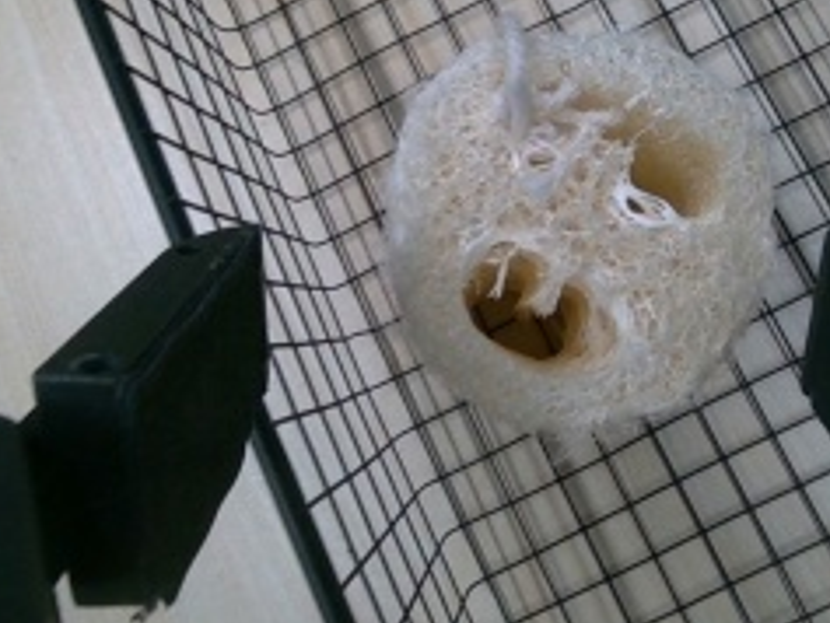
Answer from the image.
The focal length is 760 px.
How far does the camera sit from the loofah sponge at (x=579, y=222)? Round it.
about 0.11 meters
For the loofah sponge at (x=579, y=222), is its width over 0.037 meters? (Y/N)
Y
